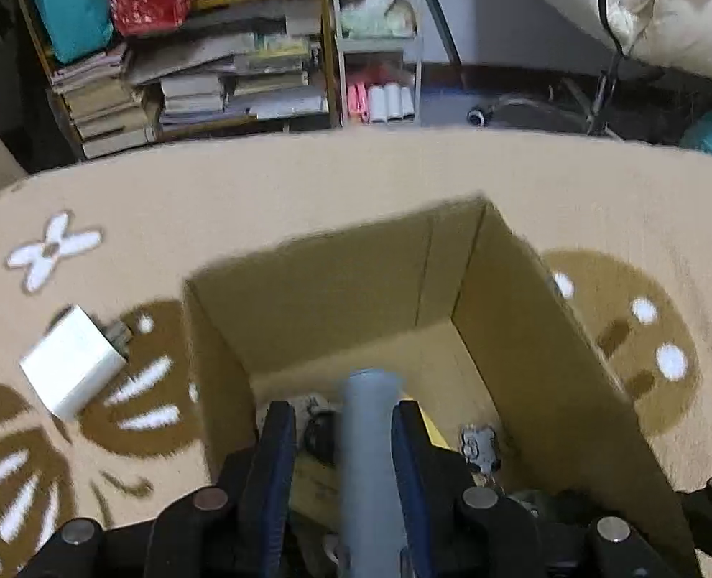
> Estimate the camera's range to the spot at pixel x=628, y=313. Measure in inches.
Roughly 11.3 inches
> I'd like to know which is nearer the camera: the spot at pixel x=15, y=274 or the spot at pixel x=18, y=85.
The spot at pixel x=15, y=274
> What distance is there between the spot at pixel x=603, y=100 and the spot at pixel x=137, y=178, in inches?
Roughly 42.1 inches
